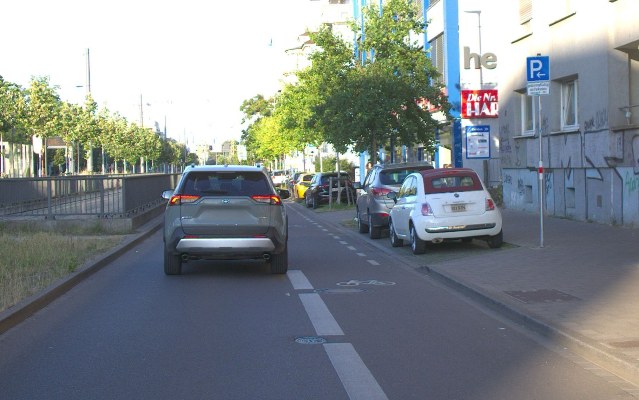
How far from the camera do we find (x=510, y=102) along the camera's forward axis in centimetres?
3643

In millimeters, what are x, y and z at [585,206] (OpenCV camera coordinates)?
(6397, 161, 28912)

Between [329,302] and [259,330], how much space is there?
264 cm

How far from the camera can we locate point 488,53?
43.9 metres

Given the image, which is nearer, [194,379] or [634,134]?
[194,379]

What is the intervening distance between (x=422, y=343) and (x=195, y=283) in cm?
650

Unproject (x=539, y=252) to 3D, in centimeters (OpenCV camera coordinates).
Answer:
(357, 85, 1951)

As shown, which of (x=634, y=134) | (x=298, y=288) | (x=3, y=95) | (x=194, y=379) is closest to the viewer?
(x=194, y=379)

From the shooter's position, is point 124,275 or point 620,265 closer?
point 620,265

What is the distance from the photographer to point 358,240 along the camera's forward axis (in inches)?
1041

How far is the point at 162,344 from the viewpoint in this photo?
1073cm

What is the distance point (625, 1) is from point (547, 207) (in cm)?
839

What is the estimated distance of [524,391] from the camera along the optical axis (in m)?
8.37

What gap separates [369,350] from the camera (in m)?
10.4

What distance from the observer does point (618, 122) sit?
2588 cm

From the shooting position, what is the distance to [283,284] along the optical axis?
16.5m

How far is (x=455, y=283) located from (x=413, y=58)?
699 inches

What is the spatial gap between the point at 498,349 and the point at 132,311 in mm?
4680

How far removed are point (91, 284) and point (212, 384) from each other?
26.5ft

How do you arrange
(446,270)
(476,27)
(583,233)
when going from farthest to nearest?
(476,27)
(583,233)
(446,270)

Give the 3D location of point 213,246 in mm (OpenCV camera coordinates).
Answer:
(-1487, 648, 16829)

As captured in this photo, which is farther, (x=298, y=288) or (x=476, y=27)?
(x=476, y=27)

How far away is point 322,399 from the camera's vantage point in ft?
26.8
